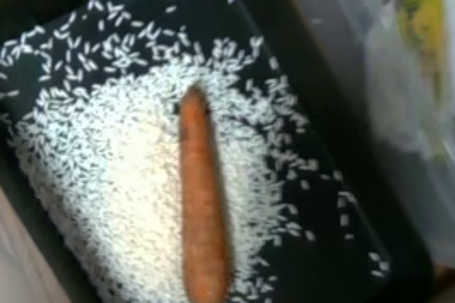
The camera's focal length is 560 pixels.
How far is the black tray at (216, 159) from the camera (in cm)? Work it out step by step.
Physical size ≈ 20.2 cm
Edge pixels: (49, 260), (336, 87)
Size in the image = √((336 − 49)² + (260 − 87)²) = 335 px
Depth = focal length × physical size / size in the image = 560 × 20.2 / 335 = 33.8 cm
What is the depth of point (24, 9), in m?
0.31
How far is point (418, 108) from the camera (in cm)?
29.2
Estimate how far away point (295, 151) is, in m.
0.36
